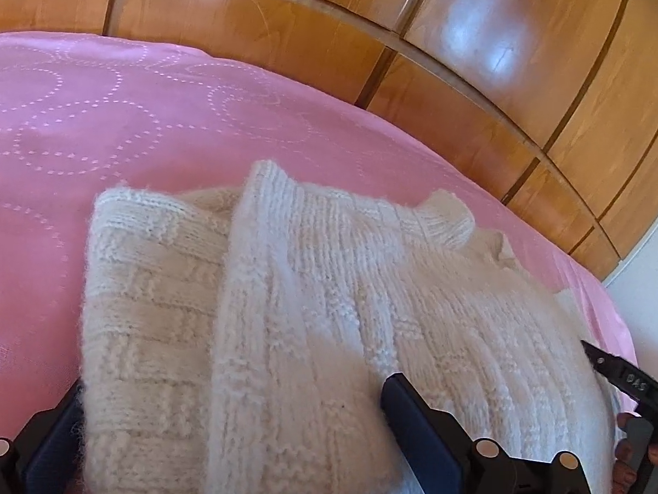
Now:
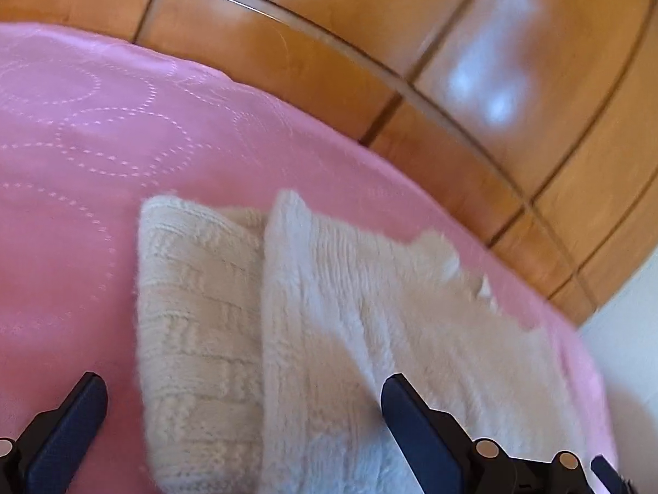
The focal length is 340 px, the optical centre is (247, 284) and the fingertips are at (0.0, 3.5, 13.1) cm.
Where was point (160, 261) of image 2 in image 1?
[104, 266]
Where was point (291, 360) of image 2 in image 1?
[244, 387]
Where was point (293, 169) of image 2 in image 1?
[278, 138]
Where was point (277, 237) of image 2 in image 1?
[244, 220]
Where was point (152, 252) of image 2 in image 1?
[98, 256]
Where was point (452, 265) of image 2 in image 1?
[468, 226]
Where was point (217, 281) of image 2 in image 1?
[173, 281]
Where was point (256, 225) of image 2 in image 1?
[229, 205]
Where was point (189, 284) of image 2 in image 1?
[136, 290]
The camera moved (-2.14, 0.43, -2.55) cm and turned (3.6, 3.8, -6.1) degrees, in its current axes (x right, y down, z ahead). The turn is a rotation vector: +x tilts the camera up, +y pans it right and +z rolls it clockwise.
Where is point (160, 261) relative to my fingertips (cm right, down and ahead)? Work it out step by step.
In image 1: (104, 266)
Lens distortion: small
With the camera's turn undone = (104, 266) rotated by (-3.6, -3.8, 6.1) degrees = (79, 270)
Disparity in x = 79 − 160 = -81 px
Pixels from centre = 79 − 247 = -168 px
Depth = (focal length × move right − pixels from centre × move ahead) / disparity = (340 × (-2.14) − (-168) × (-2.55)) / (-81) = (-727.6 − 428.4) / (-81) = -1156 / (-81) = 14.3 cm
Right of the camera = (x − centre x) × depth / focal length = (160 − 247) × 14.3 / 340 = -3.7 cm
Down from the camera = (y − centre y) × depth / focal length = (261 − 284) × 14.3 / 340 = -1.0 cm
Offset = (right, down, depth) − fingertips = (-3.7, -1.0, 14.3) − (0.0, 3.5, 13.1) = (-3.7, -4.5, 1.2) cm
Between the fingers? no
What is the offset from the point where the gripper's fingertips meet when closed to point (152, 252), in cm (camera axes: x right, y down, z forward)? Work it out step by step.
In image 1: (98, 256)
Lens distortion: too large to triangulate
Depth by eye ≈ 14.3 cm
Right of the camera = (x − centre x) × depth / focal length = (152 − 247) × 14.3 / 340 = -4.0 cm
Down from the camera = (y − centre y) × depth / focal length = (252 − 284) × 14.3 / 340 = -1.3 cm
Offset = (right, down, depth) − fingertips = (-4.0, -1.3, 14.3) − (0.0, 3.5, 13.1) = (-4.0, -4.8, 1.2) cm
Between the fingers? no
